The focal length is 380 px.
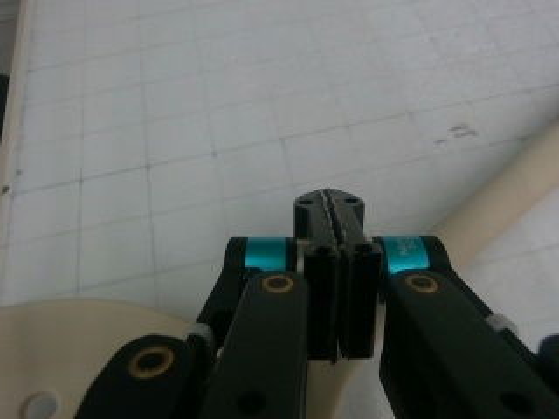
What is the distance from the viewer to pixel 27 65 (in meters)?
0.158

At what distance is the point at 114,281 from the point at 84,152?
0.169 feet

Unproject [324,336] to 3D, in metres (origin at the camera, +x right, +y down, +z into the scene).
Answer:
(0.009, 0.025, 0.076)

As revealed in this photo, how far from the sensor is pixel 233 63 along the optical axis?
152 mm

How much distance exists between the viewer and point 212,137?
0.450ft

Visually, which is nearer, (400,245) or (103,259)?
(400,245)

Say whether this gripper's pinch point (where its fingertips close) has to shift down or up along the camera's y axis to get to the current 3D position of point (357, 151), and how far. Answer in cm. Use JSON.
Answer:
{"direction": "up", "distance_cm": 2.7}

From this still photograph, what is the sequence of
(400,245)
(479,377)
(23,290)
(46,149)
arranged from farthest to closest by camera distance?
(46,149)
(23,290)
(400,245)
(479,377)

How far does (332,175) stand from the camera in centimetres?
12.8

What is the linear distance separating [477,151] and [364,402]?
91mm

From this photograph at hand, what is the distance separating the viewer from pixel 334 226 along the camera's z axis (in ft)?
0.276

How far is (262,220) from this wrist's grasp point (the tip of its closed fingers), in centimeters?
1.9

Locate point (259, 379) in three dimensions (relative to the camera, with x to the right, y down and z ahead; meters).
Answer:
(-0.003, 0.022, 0.049)

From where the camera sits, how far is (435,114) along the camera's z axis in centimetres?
13.7

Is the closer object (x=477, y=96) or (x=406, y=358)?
(x=406, y=358)

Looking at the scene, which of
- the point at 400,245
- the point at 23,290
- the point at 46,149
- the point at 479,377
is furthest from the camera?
the point at 46,149

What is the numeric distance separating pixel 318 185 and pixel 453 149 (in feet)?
0.160

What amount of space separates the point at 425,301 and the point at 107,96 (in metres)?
0.138

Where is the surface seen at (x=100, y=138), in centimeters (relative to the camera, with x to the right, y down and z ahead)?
(-6.5, -2.6, 13.9)

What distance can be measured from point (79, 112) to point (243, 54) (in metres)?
0.067

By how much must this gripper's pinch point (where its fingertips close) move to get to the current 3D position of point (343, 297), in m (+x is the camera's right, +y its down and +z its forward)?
(0.002, 0.011, -0.036)

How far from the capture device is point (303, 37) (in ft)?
0.514

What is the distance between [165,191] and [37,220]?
4.3 cm

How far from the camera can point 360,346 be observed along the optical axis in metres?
0.076

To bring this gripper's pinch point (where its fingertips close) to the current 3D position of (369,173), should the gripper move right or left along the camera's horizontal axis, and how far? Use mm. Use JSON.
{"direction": "right", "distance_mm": 19}

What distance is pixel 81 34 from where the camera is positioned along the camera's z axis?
0.164 metres
